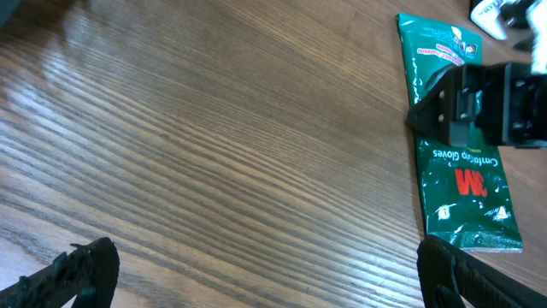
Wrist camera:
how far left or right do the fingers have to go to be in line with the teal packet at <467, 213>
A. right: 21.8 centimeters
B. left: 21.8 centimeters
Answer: A. right: 21.8 centimeters
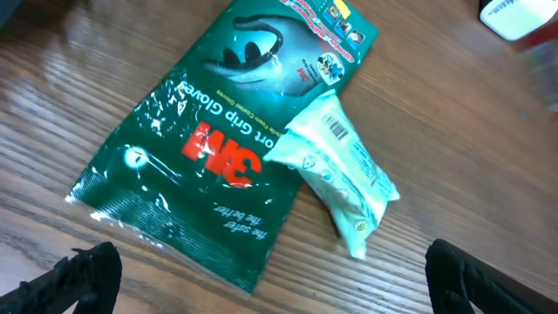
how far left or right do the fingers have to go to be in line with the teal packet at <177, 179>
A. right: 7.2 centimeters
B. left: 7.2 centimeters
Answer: B. left: 7.2 centimeters
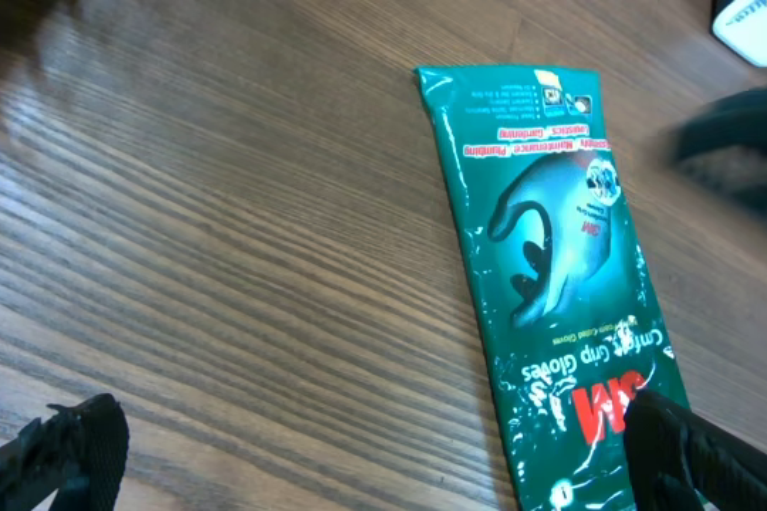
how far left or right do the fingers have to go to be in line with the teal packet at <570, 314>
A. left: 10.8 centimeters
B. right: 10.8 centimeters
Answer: B. right: 10.8 centimeters
